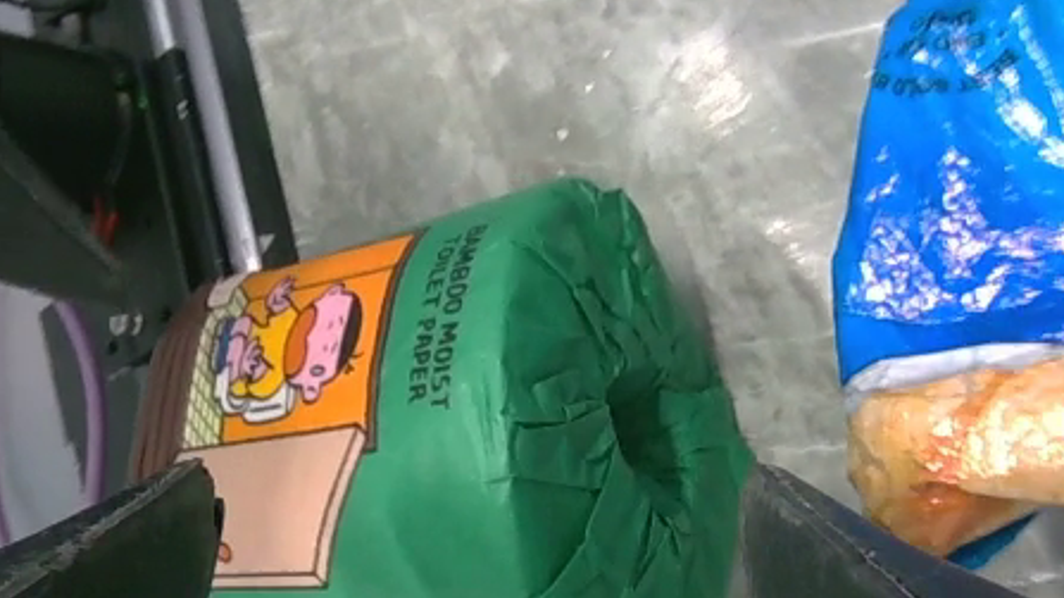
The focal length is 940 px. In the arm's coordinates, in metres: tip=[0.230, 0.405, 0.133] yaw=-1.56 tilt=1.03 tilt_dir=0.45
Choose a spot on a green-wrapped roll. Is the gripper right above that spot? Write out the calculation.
Green-wrapped roll: pixel (460, 427)
Where the gripper would land: (554, 474)
Gap right in the picture ~ -0.013 m
Gap up in the picture ~ 0.008 m
Picture right, in the arm's axes = (cos(yaw), sin(yaw)) = (cos(-1.56), sin(-1.56)) = (0.011, -1.000)
Picture up, in the arm's axes = (-sin(yaw), cos(yaw)) = (1.000, 0.011)
Move = gap right * picture right + gap up * picture up = -0.013 * (0.011, -1.000) + 0.008 * (1.000, 0.011) = (0.008, 0.013) m
New position = tip + move = (0.230, 0.405) + (0.008, 0.013) = (0.238, 0.418) m
Distance to move = sqrt(0.008**2 + 0.013**2) = 0.015 m
Lined up (within 0.02 m)? 0.015 < 0.02, so yes
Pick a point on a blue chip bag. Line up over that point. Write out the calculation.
Blue chip bag: pixel (1043, 260)
Where the gripper would land: (554, 474)
Gap right in the picture ~ 0.074 m
Gap up in the picture ~ 0.035 m
Picture right, in the arm's axes = (cos(yaw), sin(yaw)) = (cos(-1.56), sin(-1.56)) = (0.011, -1.000)
Picture up, in the arm's axes = (-sin(yaw), cos(yaw)) = (1.000, 0.011)
Move = gap right * picture right + gap up * picture up = 0.074 * (0.011, -1.000) + 0.035 * (1.000, 0.011) = (0.036, -0.074) m
New position = tip + move = (0.230, 0.405) + (0.036, -0.074) = (0.266, 0.331) m
Distance to move = sqrt(0.036**2 + (-0.074)**2) = 0.082 m
Already lined up (within 0.02 m)? 0.082 >= 0.02, so no
